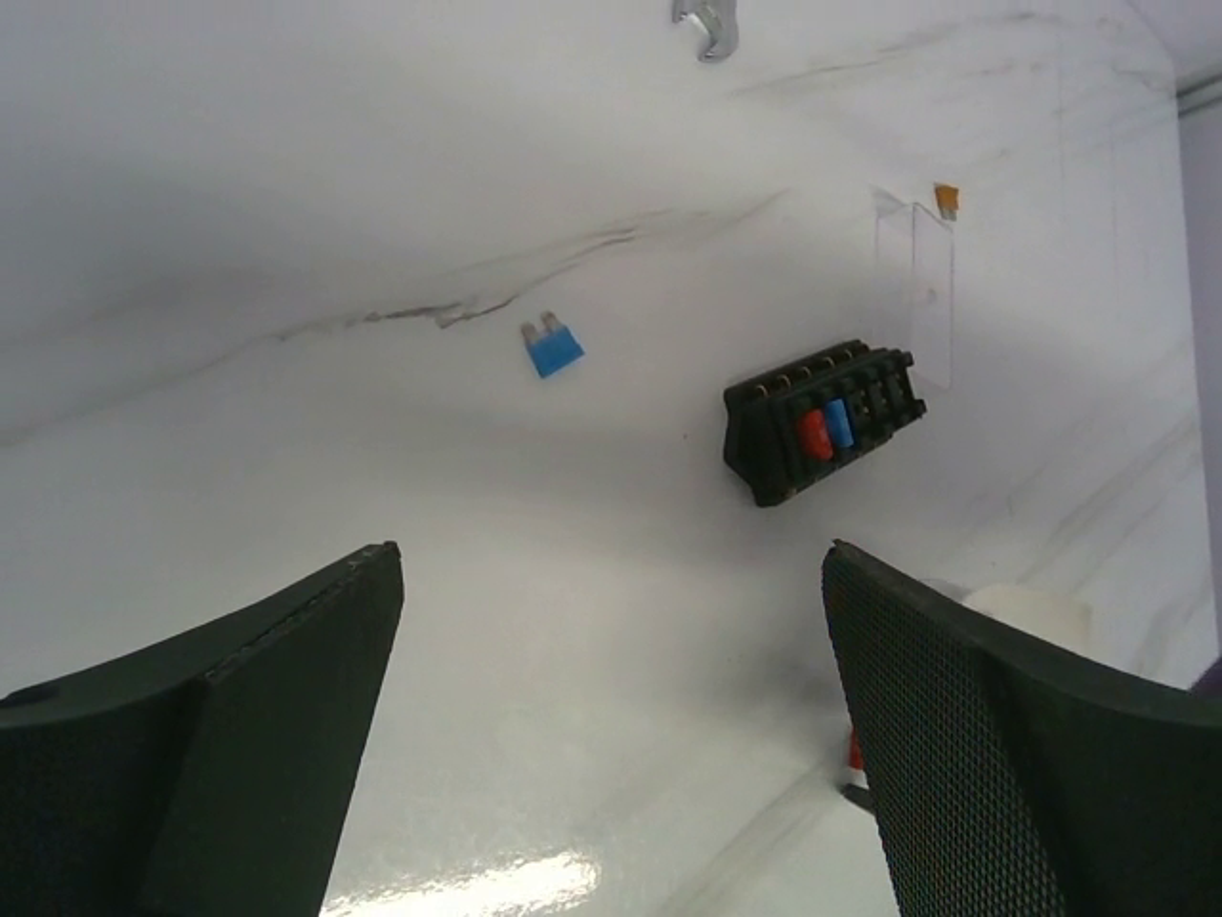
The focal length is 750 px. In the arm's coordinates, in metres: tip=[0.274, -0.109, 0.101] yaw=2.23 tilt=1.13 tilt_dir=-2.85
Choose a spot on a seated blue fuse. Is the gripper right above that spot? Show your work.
Seated blue fuse: at (837, 415)
Spot straight below the gripper: (402, 553)
Gap right in the image ≈ 0.159 m
Gap up in the image ≈ 0.054 m
Image right, in the arm's axes = (cos(yaw), sin(yaw)) = (cos(2.23), sin(2.23)) = (-0.612, 0.790)
Image up, in the arm's axes = (-sin(yaw), cos(yaw)) = (-0.790, -0.612)
Move = gap right × image right + gap up × image up = 0.159 × (-0.612, 0.790) + 0.054 × (-0.790, -0.612) = (-0.140, 0.093) m
Target = tip + move = (0.274, -0.109) + (-0.140, 0.093) = (0.134, -0.016) m
Length of the move = √((-0.140)² + 0.093²) = 0.168 m
Lined up (within 0.02 m)? 0.168 ≥ 0.02, so no
